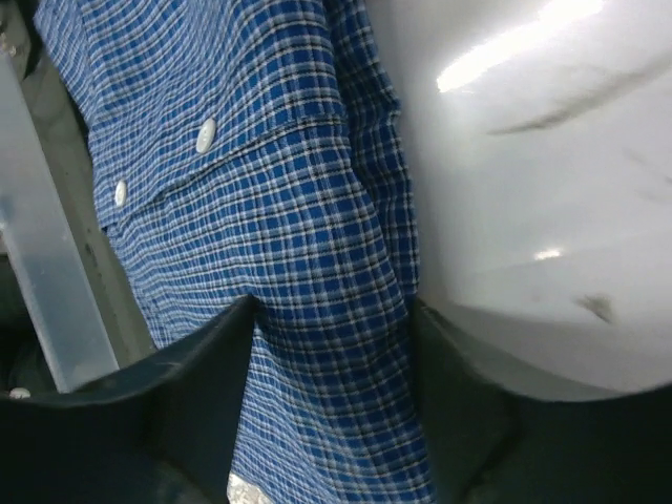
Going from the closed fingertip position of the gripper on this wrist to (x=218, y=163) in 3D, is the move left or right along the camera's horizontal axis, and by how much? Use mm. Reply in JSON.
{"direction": "left", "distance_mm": 41}

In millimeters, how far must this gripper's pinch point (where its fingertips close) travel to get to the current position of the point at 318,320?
20

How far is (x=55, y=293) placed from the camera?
55.2cm

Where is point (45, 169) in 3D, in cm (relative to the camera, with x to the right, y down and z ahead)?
(-31.0, -9.0, 43.7)

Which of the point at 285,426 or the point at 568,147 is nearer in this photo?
the point at 568,147

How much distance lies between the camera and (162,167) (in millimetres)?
189

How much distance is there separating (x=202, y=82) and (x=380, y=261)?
10.1 cm

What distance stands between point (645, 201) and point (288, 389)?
4.69 inches

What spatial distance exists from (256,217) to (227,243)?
24 millimetres

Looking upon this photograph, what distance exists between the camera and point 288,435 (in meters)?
0.159

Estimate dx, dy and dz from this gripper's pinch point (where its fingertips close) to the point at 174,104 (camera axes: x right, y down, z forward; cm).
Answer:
(-6.9, -8.7, 3.2)

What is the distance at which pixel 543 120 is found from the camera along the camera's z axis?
0.106 metres

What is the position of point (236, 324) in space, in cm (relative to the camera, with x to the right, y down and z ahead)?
(-2.8, 2.1, 12.0)

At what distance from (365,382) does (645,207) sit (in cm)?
8.8

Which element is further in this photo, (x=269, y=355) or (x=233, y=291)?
(x=233, y=291)

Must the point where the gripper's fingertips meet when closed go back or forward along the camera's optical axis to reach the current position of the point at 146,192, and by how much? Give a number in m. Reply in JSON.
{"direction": "forward", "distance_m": 0.055}

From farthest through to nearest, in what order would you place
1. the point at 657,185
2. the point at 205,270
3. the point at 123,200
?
1. the point at 123,200
2. the point at 205,270
3. the point at 657,185

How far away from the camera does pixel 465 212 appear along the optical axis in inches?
5.01

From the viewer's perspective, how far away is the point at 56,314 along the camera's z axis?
58.0cm

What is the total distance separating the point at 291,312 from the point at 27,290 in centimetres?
73.5

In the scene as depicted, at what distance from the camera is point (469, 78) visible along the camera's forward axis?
11.6 centimetres

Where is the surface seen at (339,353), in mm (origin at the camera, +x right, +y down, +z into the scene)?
(2, 32, 129)

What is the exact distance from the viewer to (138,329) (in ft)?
1.187

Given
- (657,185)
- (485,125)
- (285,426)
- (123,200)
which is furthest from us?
(123,200)

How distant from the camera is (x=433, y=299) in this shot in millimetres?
144

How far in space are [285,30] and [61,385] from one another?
801mm

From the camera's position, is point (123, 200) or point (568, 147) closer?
point (568, 147)
